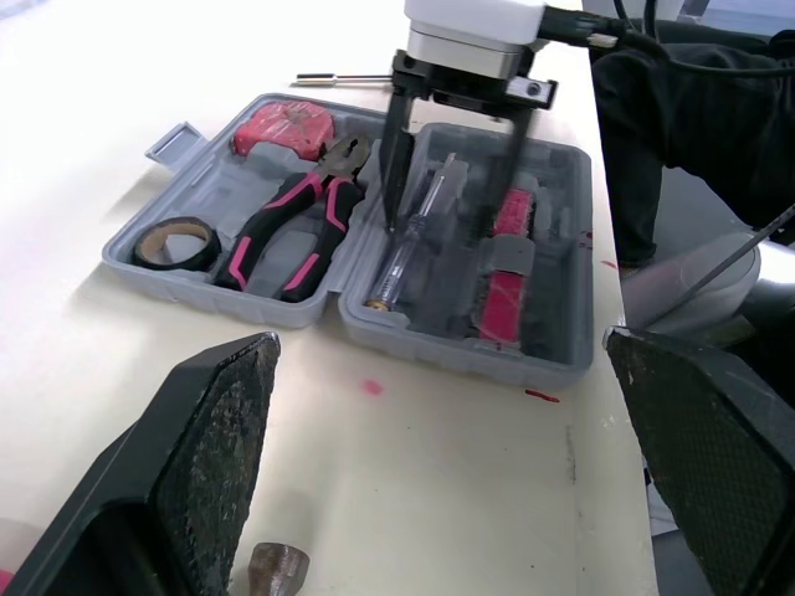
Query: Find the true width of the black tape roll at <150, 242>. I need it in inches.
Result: 1.8
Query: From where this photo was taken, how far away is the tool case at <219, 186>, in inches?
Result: 12.0
